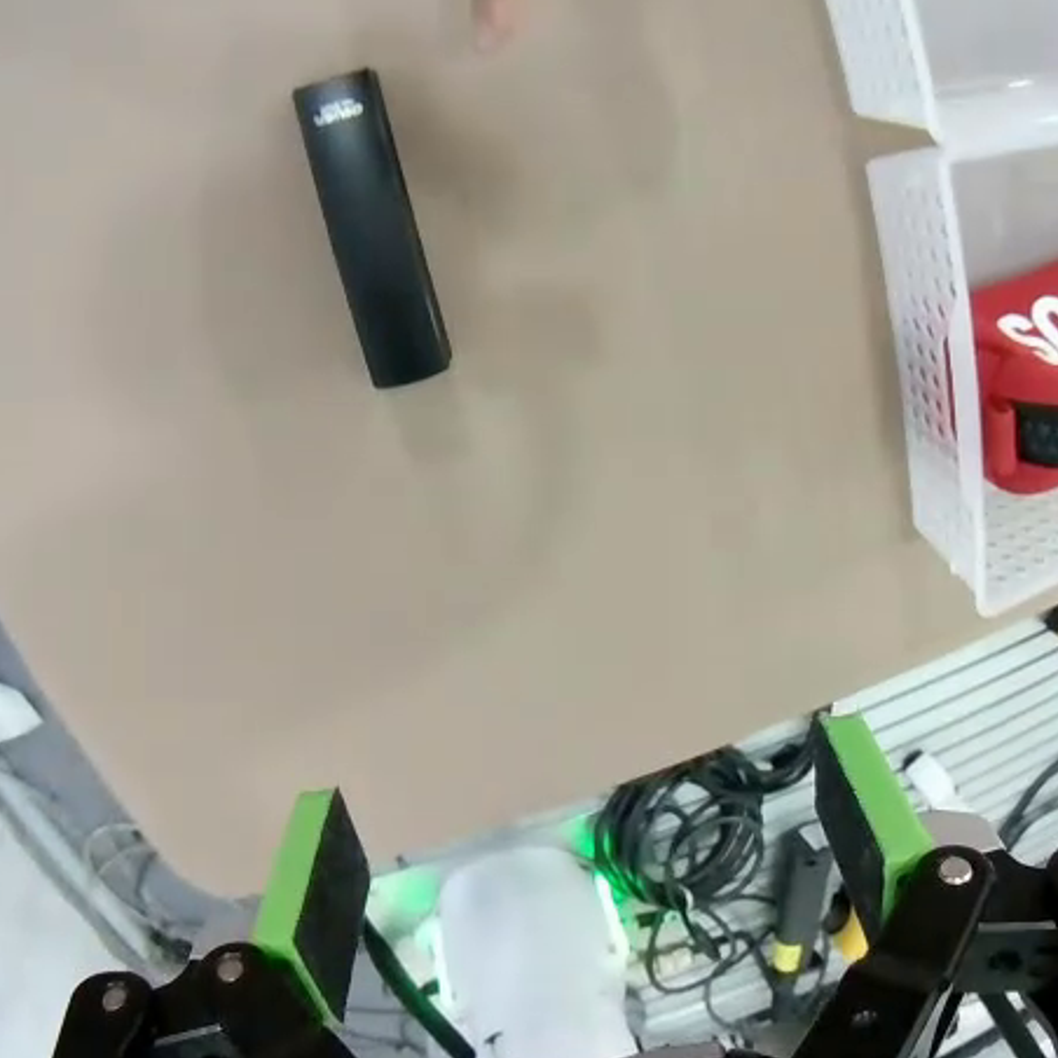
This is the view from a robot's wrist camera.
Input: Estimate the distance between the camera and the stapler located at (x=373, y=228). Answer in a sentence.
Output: Relative to the camera, the stapler located at (x=373, y=228) sits at a depth of 26.9 cm.
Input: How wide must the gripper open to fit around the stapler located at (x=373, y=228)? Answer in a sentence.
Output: A gripper closing on the stapler located at (x=373, y=228) needs an opening of about 2.9 cm.
